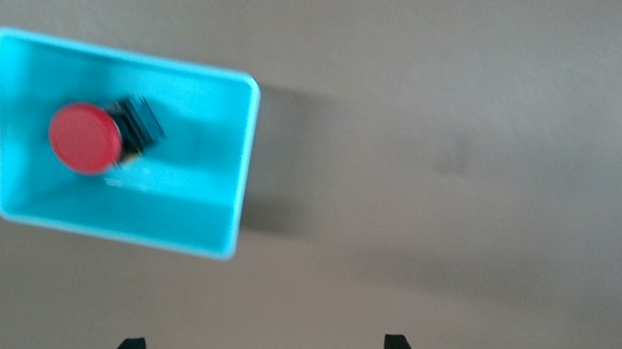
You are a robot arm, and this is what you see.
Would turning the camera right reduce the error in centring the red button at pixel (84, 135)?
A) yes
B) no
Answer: B) no
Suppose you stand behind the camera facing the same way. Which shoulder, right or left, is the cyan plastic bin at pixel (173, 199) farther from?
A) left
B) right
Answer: B) right
